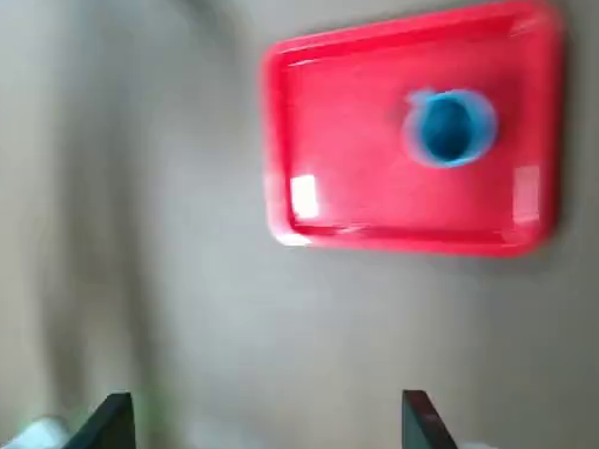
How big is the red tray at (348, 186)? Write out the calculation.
Real span ≈ 34.2 cm
Edges: (268, 127), (558, 127)
Span in pixels = 558 - 268 = 290 px
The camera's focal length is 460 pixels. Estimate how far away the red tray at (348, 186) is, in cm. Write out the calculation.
Depth = focal length · real span / span in pixels = 460 · 34.2 / 290 = 54.2 cm
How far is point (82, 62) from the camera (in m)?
0.79
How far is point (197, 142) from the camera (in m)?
0.70
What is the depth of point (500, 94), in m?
0.49
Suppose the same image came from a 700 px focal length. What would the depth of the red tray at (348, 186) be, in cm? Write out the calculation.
Depth = focal length · real span / span in pixels = 700 · 34.2 / 290 = 82.6 cm
